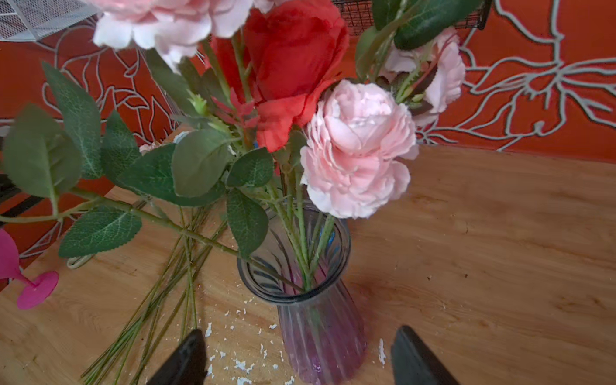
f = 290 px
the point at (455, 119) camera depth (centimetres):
60.4
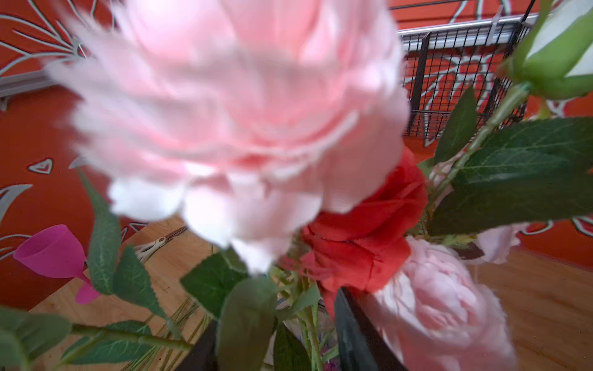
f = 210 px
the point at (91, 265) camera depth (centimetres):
11.2
